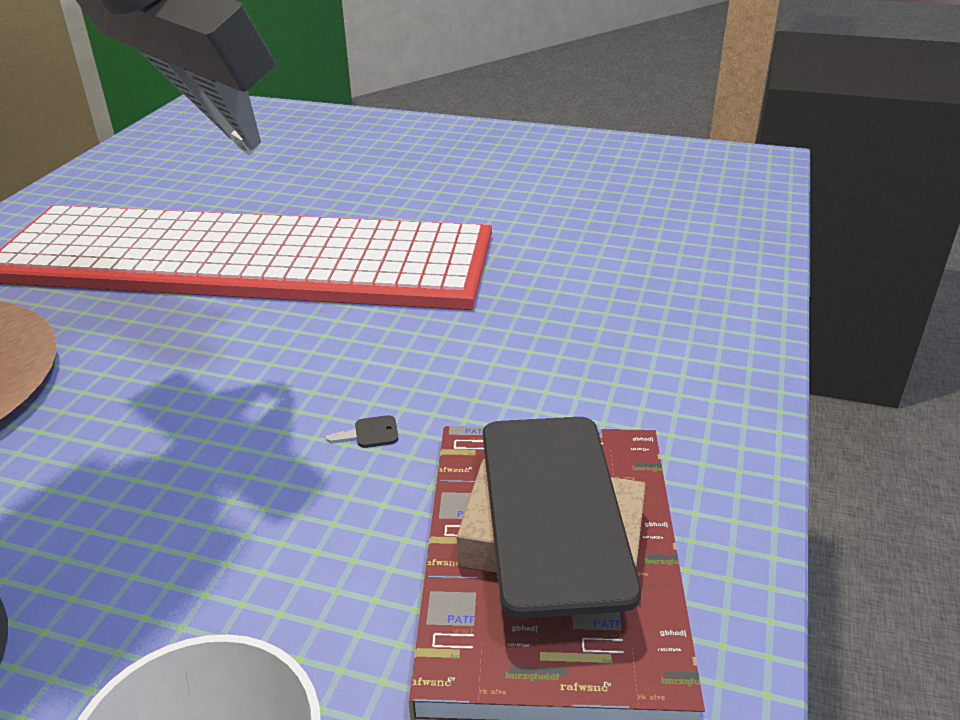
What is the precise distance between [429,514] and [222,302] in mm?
308

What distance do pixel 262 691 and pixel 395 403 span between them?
0.966 ft

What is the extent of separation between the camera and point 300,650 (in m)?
0.46

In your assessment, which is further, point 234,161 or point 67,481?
point 234,161

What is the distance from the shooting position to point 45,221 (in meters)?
0.83

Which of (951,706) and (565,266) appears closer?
(565,266)

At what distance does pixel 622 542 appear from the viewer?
17.63 inches

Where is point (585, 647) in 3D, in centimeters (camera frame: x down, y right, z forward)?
(14.2, 5.2, 43.5)

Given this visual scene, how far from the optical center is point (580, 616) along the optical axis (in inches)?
17.73

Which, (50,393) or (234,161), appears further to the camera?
(234,161)

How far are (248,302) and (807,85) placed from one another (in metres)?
1.01

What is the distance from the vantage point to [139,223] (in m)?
0.82

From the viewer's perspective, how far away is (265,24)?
1.94m

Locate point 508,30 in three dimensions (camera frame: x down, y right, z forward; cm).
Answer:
(-124.2, 10.7, 333.0)

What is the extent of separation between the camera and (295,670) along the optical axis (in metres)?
0.33

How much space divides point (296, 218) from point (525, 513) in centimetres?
46.0

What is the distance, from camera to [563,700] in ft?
1.35
